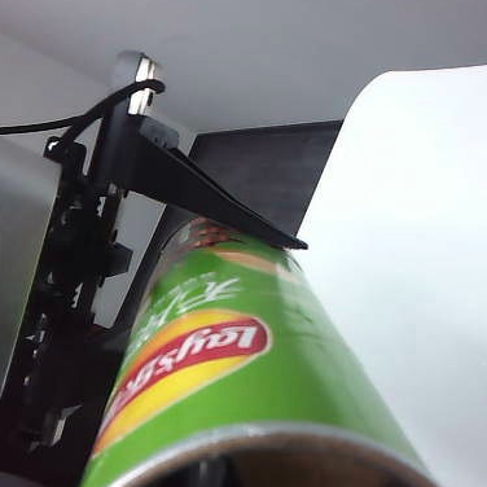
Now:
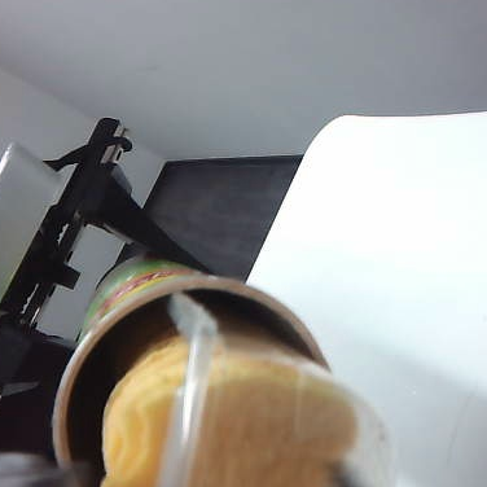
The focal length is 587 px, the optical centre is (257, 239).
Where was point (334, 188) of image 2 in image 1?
[380, 149]
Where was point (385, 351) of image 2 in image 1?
[446, 320]
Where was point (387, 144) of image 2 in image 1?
[438, 98]
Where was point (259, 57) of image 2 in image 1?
[290, 19]
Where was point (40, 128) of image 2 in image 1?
[72, 108]
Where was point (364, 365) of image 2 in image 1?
[423, 336]
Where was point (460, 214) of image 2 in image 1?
out of view
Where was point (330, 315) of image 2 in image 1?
[383, 284]
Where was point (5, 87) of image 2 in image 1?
[36, 68]
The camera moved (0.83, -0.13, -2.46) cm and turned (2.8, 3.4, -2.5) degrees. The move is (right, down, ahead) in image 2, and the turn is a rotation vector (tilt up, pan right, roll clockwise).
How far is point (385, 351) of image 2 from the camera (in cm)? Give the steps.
Same point in image 1: (446, 320)
Lens distortion: small
Corrected for the turn = (446, 320) rotated by (-2.8, -3.4, 2.5) degrees = (405, 355)
Parallax in x = 405 − 385 = 20 px
Pixels from centre = 405 − 257 = 148 px
Depth = (focal length × move right − pixels from centre × move ahead) ÷ parallax = (587 × 0.83 − 148 × (-2.46)) ÷ 20 = (487.21 − (-364.08)) ÷ 20 = 851.29 ÷ 20 = 42.6 cm
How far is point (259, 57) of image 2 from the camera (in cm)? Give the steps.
Same point in image 1: (290, 19)
Lens distortion: small
Corrected for the turn = (290, 19) rotated by (-2.8, -3.4, 2.5) degrees = (264, 52)
Parallax in x = 264 − 259 = 5 px, too small to triangulate
Estimated depth ≈ 131.3 cm
